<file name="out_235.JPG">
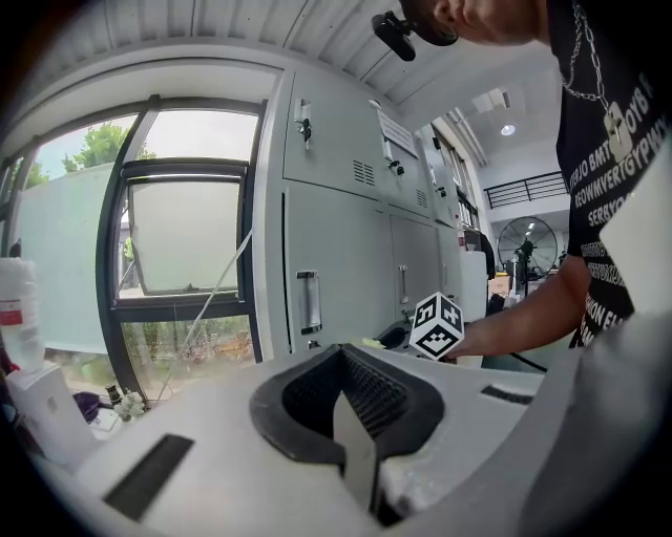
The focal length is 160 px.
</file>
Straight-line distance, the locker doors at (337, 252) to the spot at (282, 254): 10.8 centimeters.
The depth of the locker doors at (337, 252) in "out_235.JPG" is 31.8 centimeters.
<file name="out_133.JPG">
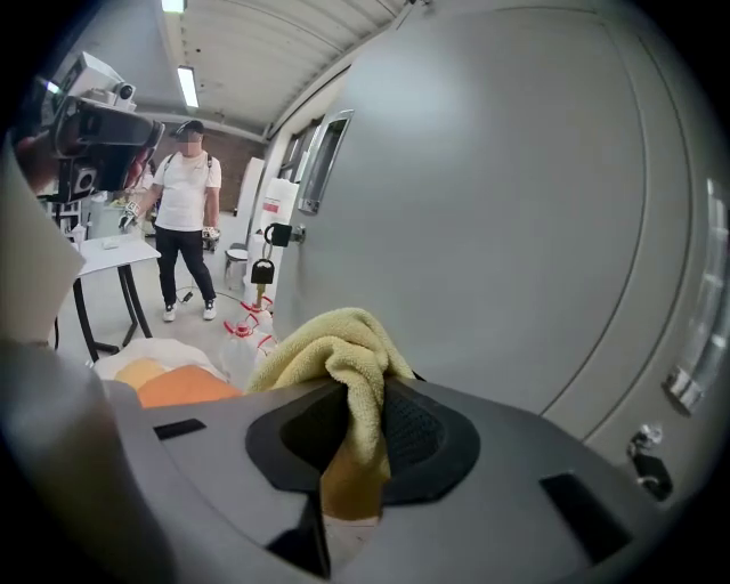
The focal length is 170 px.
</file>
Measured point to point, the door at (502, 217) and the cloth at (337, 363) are 11.0 centimeters apart.
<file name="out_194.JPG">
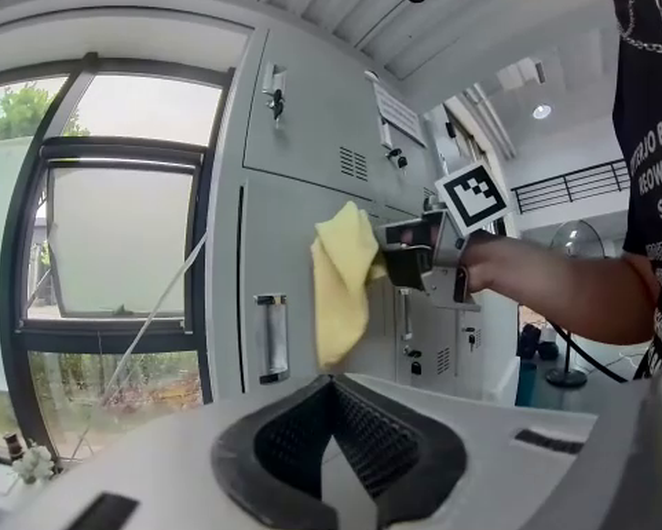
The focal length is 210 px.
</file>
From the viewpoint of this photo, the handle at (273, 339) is 24.1 centimeters away.
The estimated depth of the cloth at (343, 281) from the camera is 24.3 centimeters.
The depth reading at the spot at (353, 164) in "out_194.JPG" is 39.5 centimeters.
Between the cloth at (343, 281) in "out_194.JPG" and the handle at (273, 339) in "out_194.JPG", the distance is 11.2 centimeters.
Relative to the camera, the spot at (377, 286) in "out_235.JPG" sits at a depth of 37.7 centimeters.
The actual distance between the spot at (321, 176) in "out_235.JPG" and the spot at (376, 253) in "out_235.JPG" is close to 21.8 centimeters.
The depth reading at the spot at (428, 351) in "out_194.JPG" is 45.8 centimeters.
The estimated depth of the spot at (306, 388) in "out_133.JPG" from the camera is 8.0 centimeters.
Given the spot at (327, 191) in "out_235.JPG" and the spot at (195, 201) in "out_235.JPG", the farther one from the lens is the spot at (195, 201) in "out_235.JPG".
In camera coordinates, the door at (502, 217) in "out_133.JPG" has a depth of 6.3 centimeters.
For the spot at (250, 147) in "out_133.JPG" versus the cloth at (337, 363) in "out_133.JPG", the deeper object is the spot at (250, 147) in "out_133.JPG".
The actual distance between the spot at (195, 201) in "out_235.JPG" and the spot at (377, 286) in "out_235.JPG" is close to 116.6 centimeters.
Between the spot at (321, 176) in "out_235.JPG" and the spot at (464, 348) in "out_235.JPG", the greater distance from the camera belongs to the spot at (321, 176) in "out_235.JPG".
